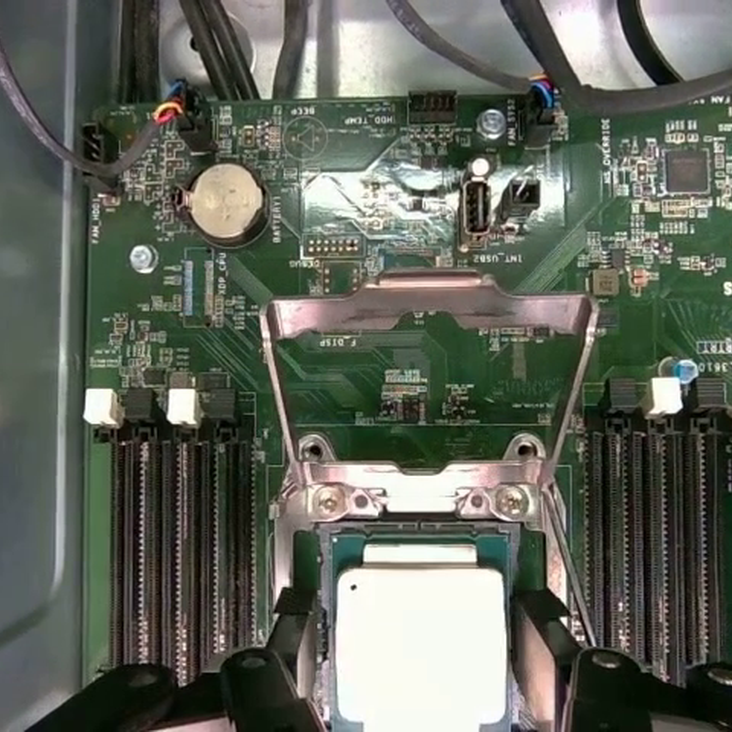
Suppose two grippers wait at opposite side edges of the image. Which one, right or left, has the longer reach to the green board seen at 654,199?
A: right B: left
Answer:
B
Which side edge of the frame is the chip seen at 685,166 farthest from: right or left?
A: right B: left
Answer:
B
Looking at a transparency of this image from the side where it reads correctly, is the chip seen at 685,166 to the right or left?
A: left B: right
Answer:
B
